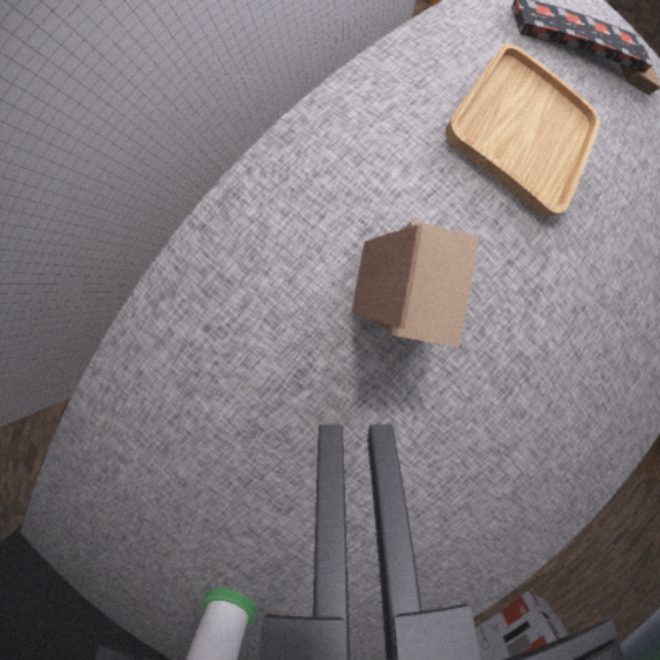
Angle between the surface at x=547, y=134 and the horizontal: 0 degrees
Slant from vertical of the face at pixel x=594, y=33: 80 degrees
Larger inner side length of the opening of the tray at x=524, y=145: 18.9 centimeters
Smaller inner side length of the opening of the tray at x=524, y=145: 15.4 centimeters
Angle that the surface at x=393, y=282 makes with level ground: 74 degrees
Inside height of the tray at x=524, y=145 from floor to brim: 1.7 centimeters
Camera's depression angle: 84 degrees
